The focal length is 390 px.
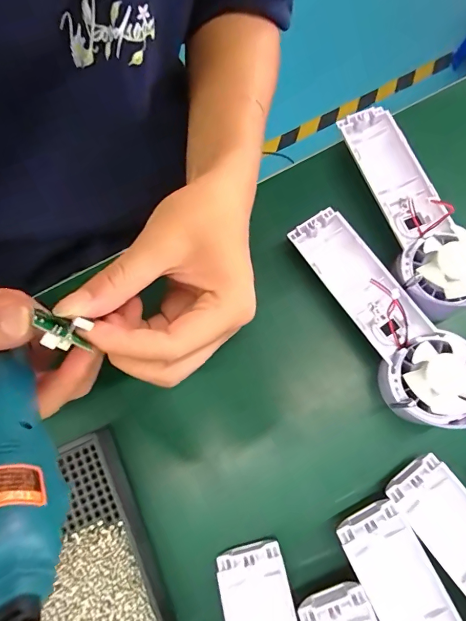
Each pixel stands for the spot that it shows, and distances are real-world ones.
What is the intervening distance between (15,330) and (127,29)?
18.7cm

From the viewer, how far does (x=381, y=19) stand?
1.349 m

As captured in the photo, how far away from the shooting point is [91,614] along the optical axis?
0.239 m

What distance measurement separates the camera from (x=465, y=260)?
24.8 cm

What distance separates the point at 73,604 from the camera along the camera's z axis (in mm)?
242

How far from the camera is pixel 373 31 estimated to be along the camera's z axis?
1.362 meters

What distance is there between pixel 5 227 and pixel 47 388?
0.194 metres

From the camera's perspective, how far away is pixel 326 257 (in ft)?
0.975

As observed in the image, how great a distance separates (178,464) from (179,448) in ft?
0.039

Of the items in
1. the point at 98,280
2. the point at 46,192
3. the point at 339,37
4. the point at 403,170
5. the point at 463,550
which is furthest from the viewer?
the point at 339,37

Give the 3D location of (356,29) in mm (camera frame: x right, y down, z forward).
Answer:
(447, -1006, 1381)

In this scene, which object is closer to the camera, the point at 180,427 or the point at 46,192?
the point at 180,427

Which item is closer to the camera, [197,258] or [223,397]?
[197,258]

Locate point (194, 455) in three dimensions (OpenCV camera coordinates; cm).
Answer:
(-2.9, 11.3, 29.9)

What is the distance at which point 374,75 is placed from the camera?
1354mm

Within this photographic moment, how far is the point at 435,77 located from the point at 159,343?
1.409m

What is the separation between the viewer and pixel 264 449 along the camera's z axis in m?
0.293

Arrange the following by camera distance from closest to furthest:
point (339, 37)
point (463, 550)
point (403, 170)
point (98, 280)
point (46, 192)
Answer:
point (98, 280), point (463, 550), point (403, 170), point (46, 192), point (339, 37)

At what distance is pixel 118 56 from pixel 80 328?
0.177 meters

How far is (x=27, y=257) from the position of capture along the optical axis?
345mm

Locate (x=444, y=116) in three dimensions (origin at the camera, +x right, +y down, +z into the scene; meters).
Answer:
(0.299, -0.273, 0.528)
